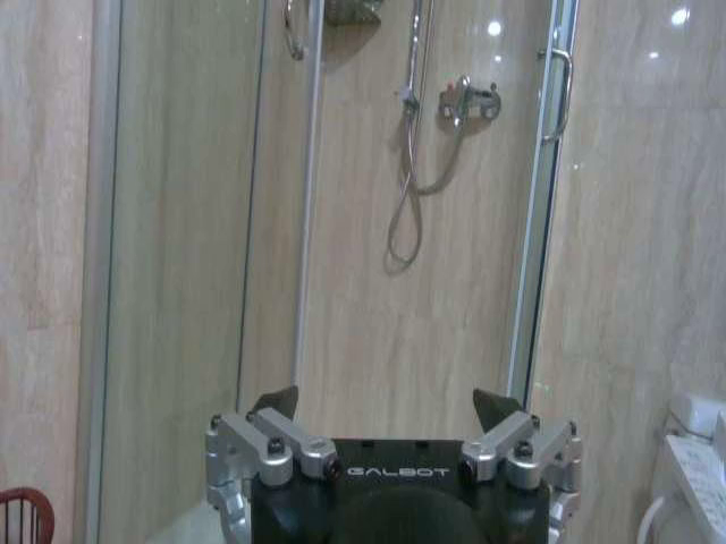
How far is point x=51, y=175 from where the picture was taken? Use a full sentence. From where the picture was taken, point x=51, y=175 is about 0.667 meters away.
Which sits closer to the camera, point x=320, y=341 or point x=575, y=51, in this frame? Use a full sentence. Of point x=320, y=341 and point x=575, y=51, the lower depth value goes to point x=575, y=51.
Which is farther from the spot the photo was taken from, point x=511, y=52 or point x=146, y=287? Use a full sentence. Comparing point x=146, y=287 and point x=511, y=52, the more distant object is point x=511, y=52.
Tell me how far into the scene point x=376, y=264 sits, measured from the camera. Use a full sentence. The distance between the camera and point x=376, y=264 comes out to 1.383 meters.
